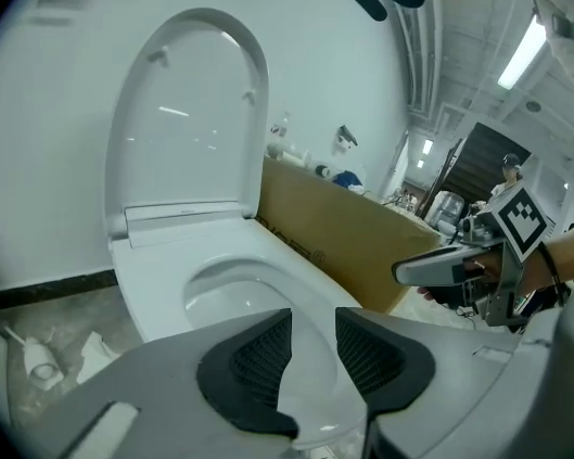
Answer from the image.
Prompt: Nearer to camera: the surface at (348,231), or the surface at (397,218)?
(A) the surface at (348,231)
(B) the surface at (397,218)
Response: B

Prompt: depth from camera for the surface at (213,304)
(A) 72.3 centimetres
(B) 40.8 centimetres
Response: B

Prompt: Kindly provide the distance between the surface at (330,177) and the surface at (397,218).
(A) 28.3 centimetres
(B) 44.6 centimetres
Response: A

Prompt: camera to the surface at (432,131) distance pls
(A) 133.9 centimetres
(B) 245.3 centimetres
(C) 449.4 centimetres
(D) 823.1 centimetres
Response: B

